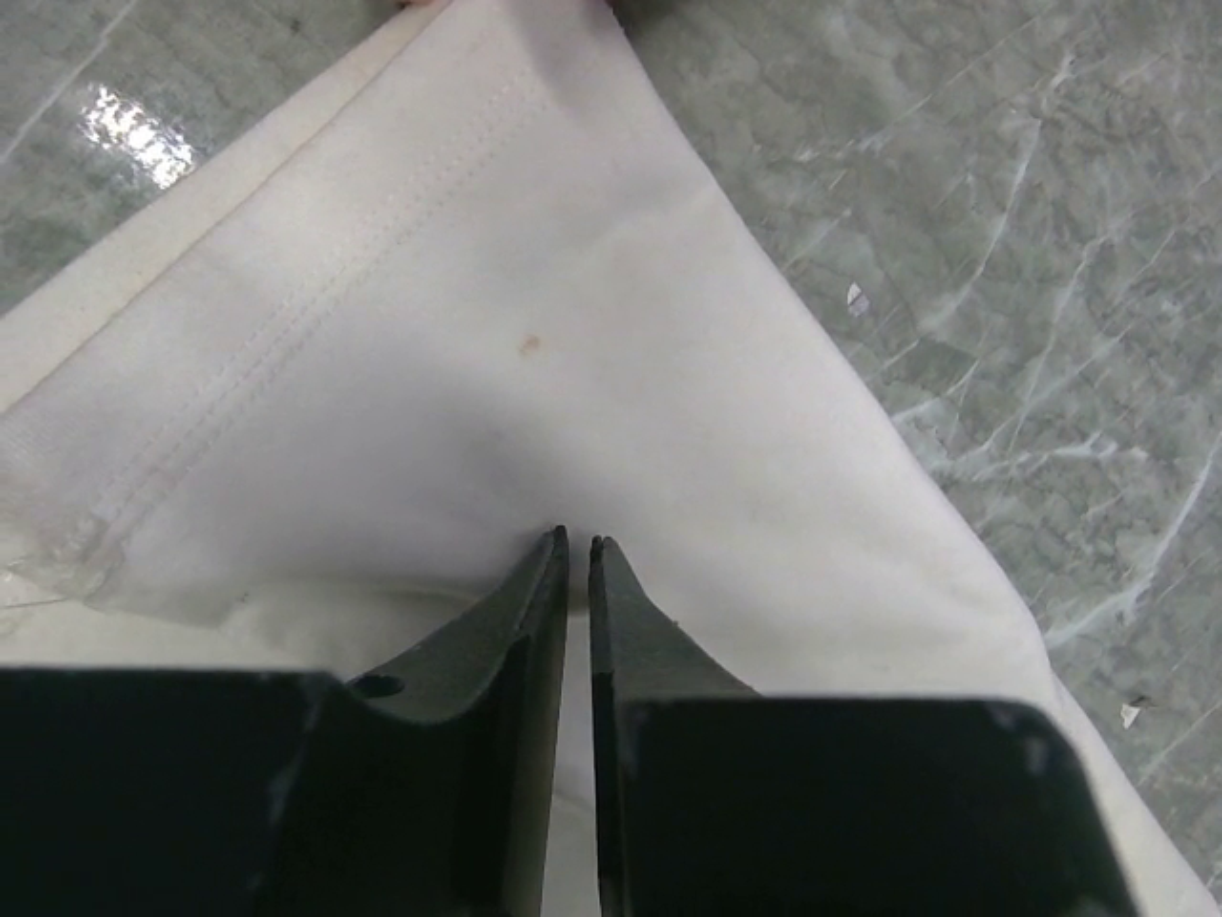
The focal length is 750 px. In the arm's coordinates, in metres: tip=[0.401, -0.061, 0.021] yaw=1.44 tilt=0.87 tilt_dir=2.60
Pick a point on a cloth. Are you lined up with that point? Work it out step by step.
Cloth: pixel (472, 314)
Going straight down, the gripper lands at: (571, 548)
Gap right in the picture ≈ -0.021 m
Gap up in the picture ≈ 0.046 m
Picture right, in the arm's axes = (cos(yaw), sin(yaw)) = (cos(1.44), sin(1.44)) = (0.130, 0.991)
Picture up, in the arm's axes = (-sin(yaw), cos(yaw)) = (-0.991, 0.130)
Move = gap right · picture right + gap up · picture up = -0.021 · (0.130, 0.991) + 0.046 · (-0.991, 0.130) = (-0.048, -0.015) m
Target = tip + move = (0.401, -0.061) + (-0.048, -0.015) = (0.353, -0.076) m
Length of the move = √((-0.048)² + (-0.015)²) = 0.050 m
Lined up (within 0.02 m)? 0.050 ≥ 0.02, so no
